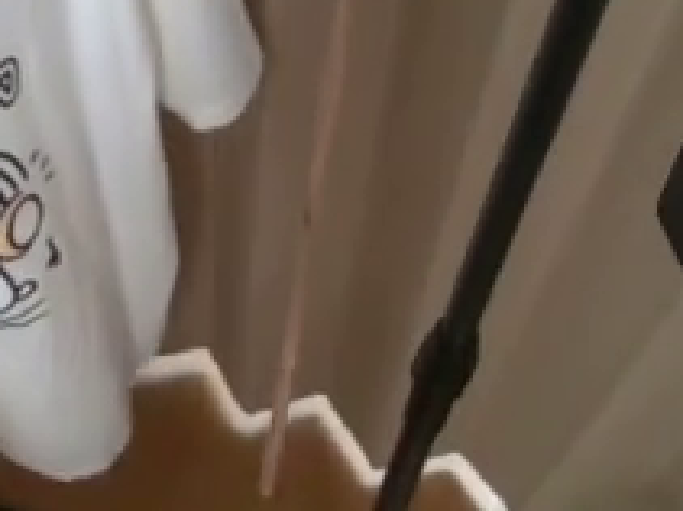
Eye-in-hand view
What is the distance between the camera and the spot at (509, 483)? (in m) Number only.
1.31

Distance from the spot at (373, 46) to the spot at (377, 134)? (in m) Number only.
0.10

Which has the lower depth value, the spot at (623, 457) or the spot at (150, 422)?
spot at (623, 457)

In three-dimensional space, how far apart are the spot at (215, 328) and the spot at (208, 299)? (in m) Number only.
0.06

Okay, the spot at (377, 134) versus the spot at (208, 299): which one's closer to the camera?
spot at (377, 134)

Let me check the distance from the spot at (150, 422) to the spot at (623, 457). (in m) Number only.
0.59

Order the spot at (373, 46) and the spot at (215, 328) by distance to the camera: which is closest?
spot at (373, 46)

